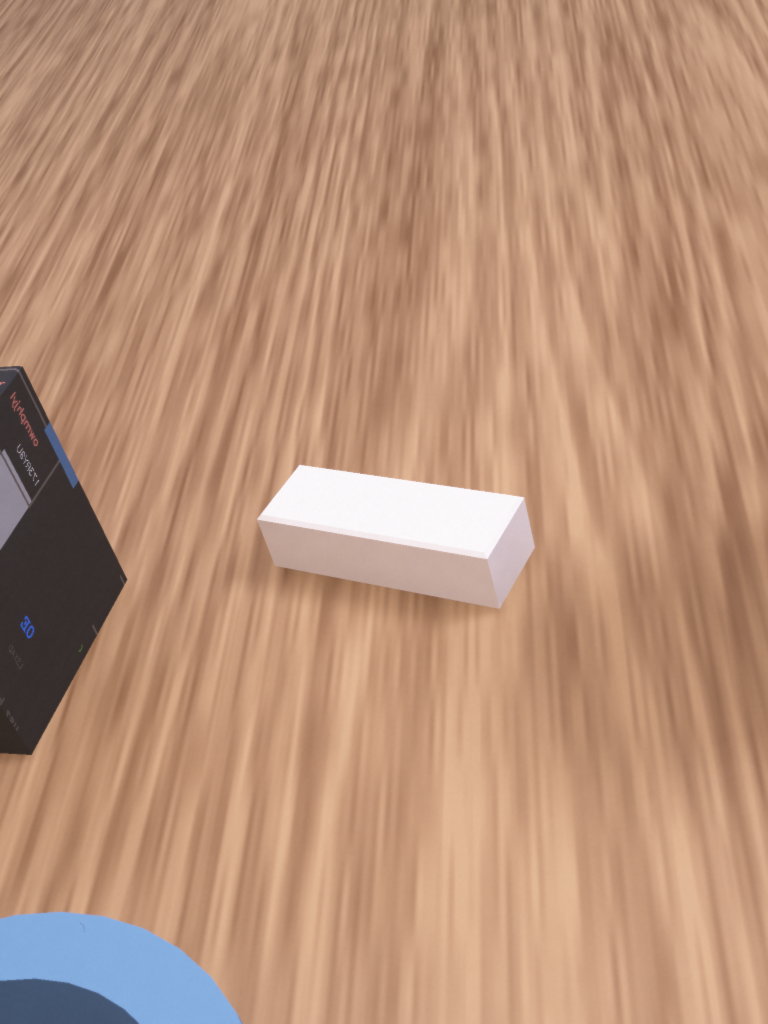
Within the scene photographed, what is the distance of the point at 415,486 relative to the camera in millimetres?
354

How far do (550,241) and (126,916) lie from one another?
29.1 centimetres

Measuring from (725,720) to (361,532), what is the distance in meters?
0.106

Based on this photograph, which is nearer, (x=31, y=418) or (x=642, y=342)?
(x=31, y=418)

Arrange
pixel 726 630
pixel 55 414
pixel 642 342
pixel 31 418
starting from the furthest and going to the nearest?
pixel 55 414 > pixel 642 342 > pixel 31 418 > pixel 726 630

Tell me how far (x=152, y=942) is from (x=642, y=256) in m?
0.310

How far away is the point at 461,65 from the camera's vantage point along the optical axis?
2.057 ft

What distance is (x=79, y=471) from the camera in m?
0.435

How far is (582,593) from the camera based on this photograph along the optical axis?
337mm

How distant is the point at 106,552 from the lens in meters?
0.373

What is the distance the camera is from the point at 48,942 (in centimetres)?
23.3

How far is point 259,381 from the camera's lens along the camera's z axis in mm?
452

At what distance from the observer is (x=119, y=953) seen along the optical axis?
22.8 cm

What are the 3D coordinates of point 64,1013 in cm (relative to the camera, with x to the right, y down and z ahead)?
(-5.8, 9.0, 23.5)

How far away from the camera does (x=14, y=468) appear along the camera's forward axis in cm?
33.2

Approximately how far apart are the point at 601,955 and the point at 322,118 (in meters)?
0.457

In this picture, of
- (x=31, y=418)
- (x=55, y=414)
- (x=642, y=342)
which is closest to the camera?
(x=31, y=418)

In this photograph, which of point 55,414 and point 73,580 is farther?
point 55,414

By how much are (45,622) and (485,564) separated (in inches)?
4.61

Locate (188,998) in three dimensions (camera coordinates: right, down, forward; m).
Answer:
(-0.033, 0.081, 0.217)

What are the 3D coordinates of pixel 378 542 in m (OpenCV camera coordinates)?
(-0.001, 0.008, 0.343)

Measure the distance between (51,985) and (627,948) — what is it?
11.1 cm

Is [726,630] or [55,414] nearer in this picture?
[726,630]
